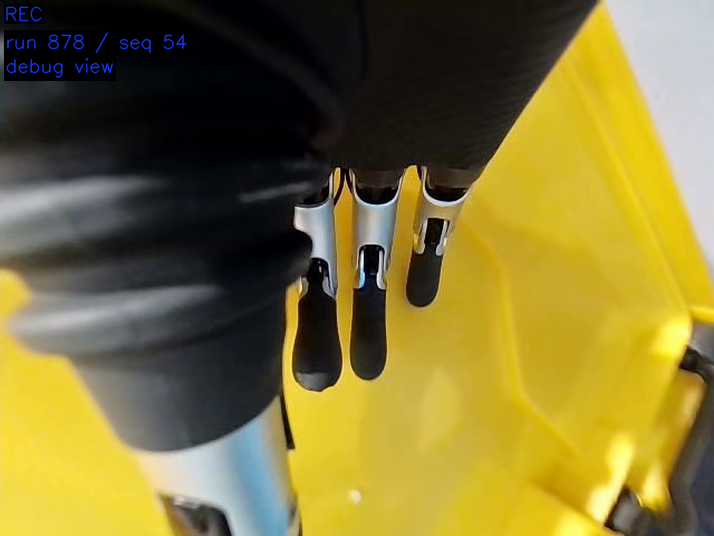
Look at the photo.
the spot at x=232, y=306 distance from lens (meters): 0.053
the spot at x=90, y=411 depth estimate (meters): 0.107
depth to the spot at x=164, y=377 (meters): 0.054
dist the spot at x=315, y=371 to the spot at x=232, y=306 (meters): 0.060
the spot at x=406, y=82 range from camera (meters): 0.058
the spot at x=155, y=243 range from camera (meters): 0.047
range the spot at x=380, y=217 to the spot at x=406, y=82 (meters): 0.058
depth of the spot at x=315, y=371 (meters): 0.108
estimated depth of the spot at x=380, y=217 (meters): 0.115
